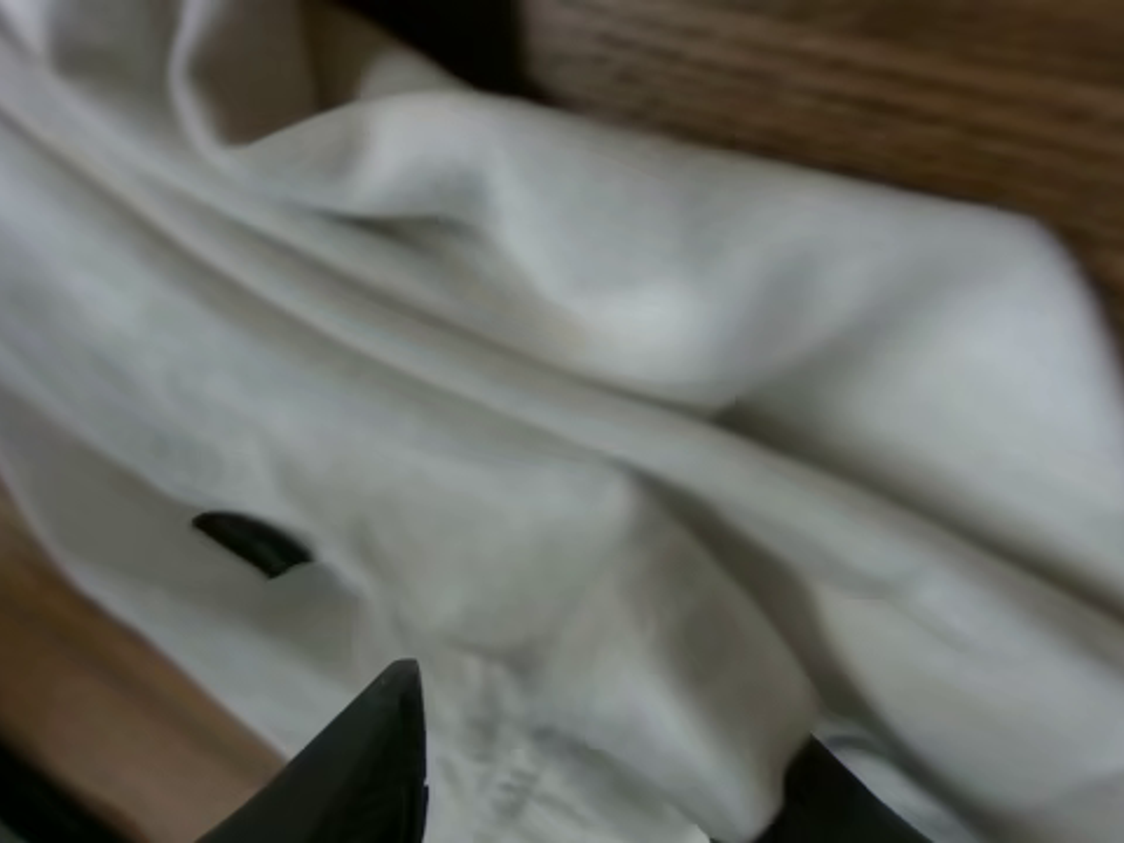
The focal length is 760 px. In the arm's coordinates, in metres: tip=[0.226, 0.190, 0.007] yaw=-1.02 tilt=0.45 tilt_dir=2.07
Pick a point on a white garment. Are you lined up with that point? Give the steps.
White garment: at (296, 289)
Where the gripper would land: (618, 636)
Gap right in the picture ~ -0.052 m
Gap up in the picture ~ 0.044 m
Picture right, in the arm's axes = (cos(yaw), sin(yaw)) = (cos(-1.02), sin(-1.02)) = (0.523, -0.852)
Picture up, in the arm's axes = (-sin(yaw), cos(yaw)) = (0.852, 0.523)
Move = gap right * picture right + gap up * picture up = -0.052 * (0.523, -0.852) + 0.044 * (0.852, 0.523) = (0.010, 0.067) m
Target = tip + move = (0.226, 0.190) + (0.010, 0.067) = (0.236, 0.257) m
Distance to move = sqrt(0.010**2 + 0.067**2) = 0.068 m
Lined up (within 0.02 m)? 0.068 >= 0.02, so no
